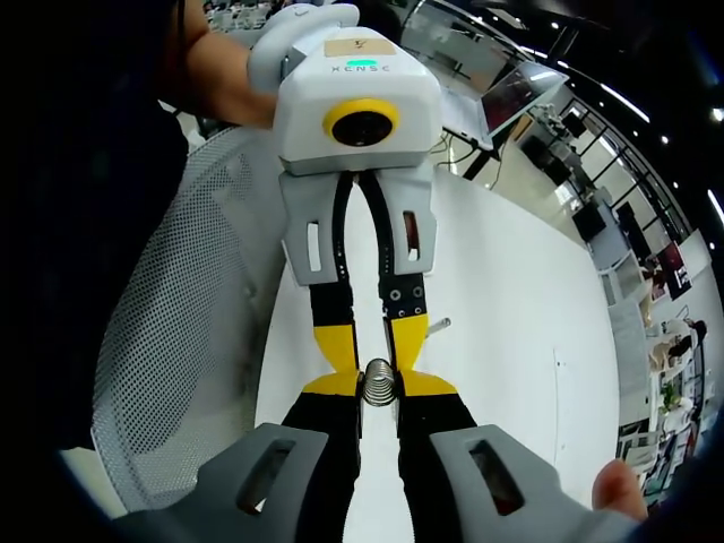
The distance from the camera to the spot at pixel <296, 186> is 11.3 cm.
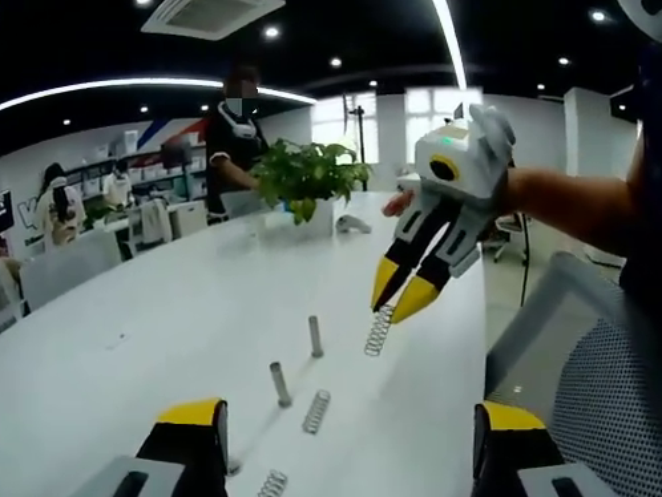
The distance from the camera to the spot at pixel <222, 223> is 136.6 cm.
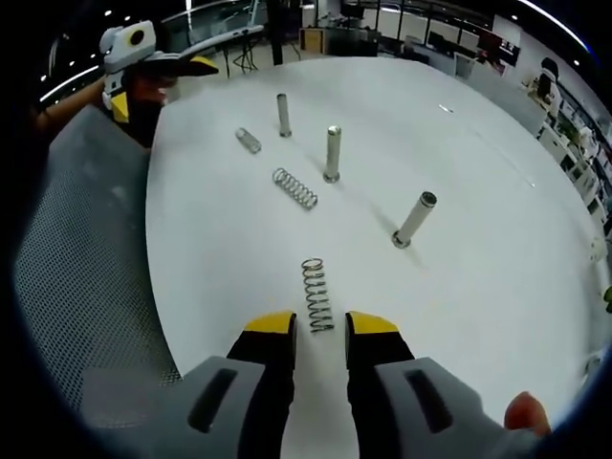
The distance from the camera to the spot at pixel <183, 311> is 12.9 cm.
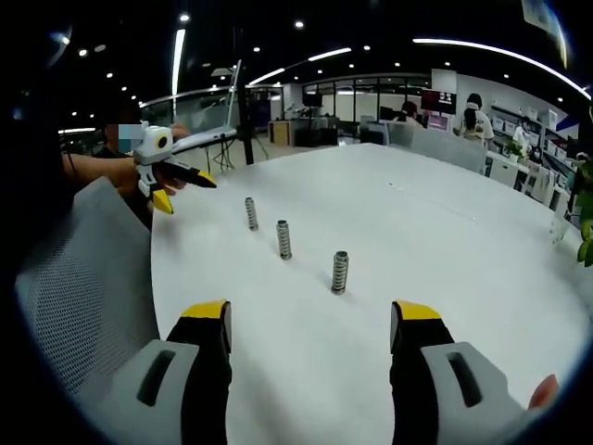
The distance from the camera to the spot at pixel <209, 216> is 39.6 cm.
